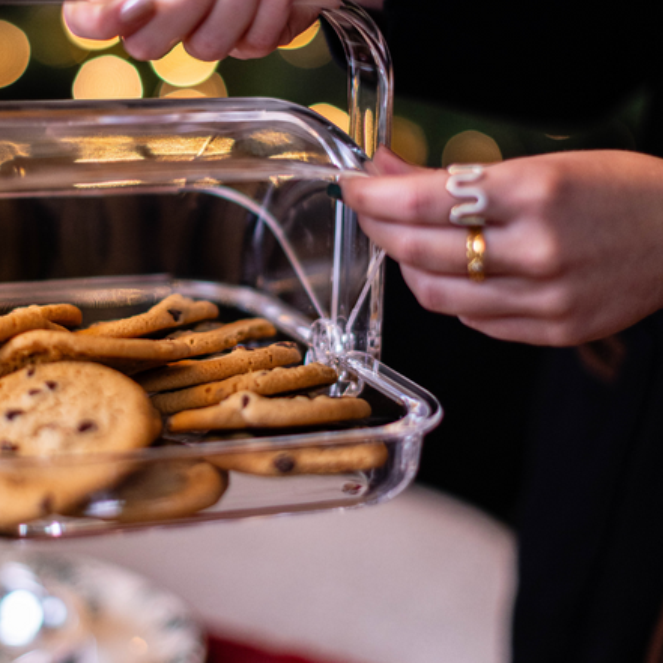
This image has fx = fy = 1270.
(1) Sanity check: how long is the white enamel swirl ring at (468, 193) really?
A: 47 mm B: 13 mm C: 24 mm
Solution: C: 24 mm
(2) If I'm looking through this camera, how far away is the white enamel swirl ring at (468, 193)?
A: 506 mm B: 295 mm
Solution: A: 506 mm
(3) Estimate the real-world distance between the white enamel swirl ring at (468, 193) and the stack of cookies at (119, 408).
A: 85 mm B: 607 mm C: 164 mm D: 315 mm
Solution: C: 164 mm
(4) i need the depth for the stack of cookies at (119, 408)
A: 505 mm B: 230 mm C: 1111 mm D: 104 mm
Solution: A: 505 mm
